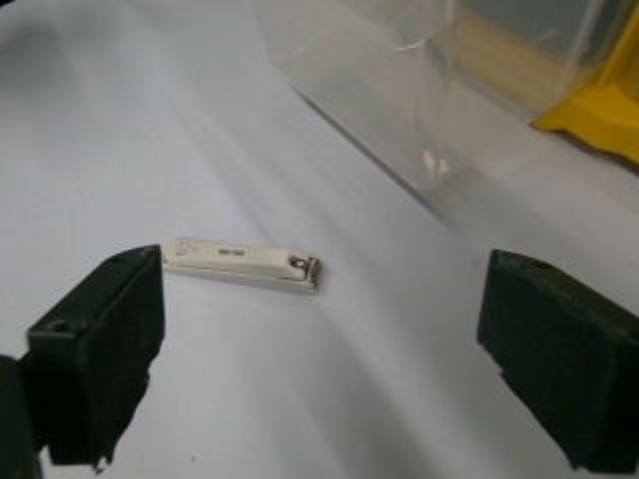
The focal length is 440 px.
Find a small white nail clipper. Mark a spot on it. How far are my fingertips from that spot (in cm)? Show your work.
Where the fingertips would meet: pixel (313, 264), depth ~ 11.2 cm
Small white nail clipper: pixel (242, 264), depth ~ 17.3 cm
Forward = object depth - fingertip depth = 17.3 - 11.2 = 6.1 cm
Right of the fingertips ~ -2.3 cm
Down from the fingertips ~ 0.3 cm
Total distance = sqrt(forward**2 + right**2 + down**2) = sqrt(6.1**2 + (-2.3)**2 + 0.3**2) = 6.5 cm
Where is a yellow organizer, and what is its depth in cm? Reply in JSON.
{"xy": [624, 128], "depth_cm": 16.3}
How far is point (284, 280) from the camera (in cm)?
17.1
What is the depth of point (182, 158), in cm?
22.9
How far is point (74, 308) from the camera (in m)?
0.070
